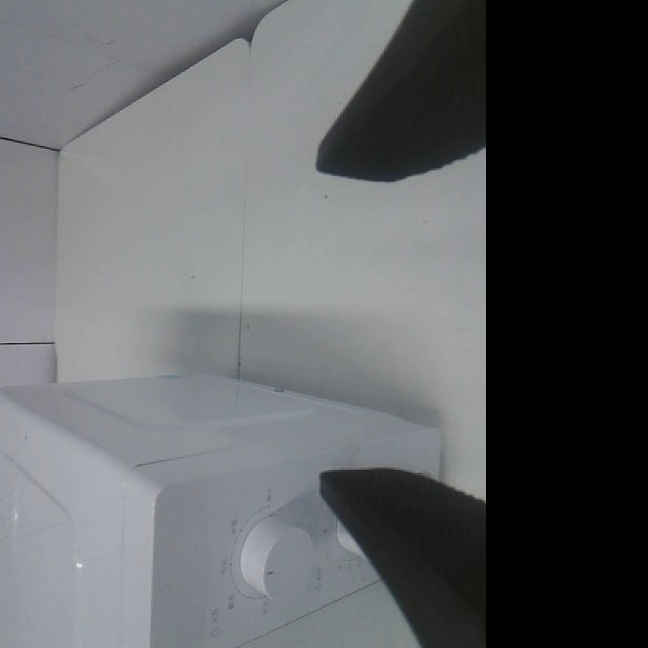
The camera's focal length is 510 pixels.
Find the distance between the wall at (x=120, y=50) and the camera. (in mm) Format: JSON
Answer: {"answer_mm": 651}
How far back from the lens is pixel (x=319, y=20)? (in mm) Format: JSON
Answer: {"answer_mm": 495}
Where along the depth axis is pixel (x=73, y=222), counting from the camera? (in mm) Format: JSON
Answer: {"answer_mm": 1023}
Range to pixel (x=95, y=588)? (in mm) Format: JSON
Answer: {"answer_mm": 279}
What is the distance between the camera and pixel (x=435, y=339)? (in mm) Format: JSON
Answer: {"answer_mm": 394}
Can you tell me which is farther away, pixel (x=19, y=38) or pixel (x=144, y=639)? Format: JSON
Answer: {"answer": "pixel (x=19, y=38)"}
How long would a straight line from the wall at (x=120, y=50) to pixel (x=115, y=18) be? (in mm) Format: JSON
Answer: {"answer_mm": 70}
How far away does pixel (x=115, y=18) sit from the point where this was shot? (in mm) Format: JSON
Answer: {"answer_mm": 582}
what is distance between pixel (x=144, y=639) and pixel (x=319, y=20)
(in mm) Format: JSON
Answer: {"answer_mm": 526}
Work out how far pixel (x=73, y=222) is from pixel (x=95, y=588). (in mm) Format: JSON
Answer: {"answer_mm": 855}
